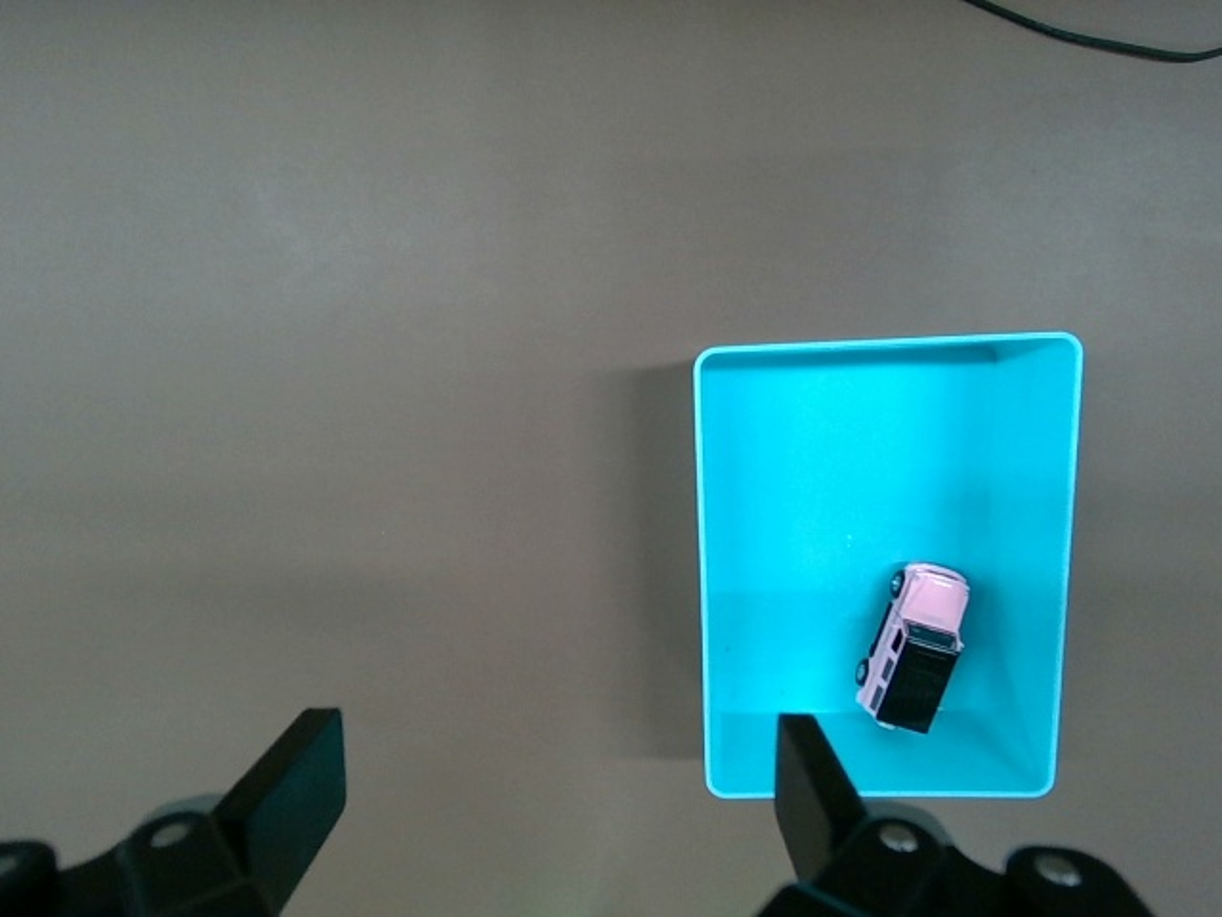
1. Which is wider when you consider the real objects, the turquoise bin @ [854, 459] or the pink jeep @ [913, 650]?
The turquoise bin.
2. On the screen, to get to the pink jeep @ [913, 650], which vertical direction does the turquoise bin @ [854, 459] need to take?
Down.
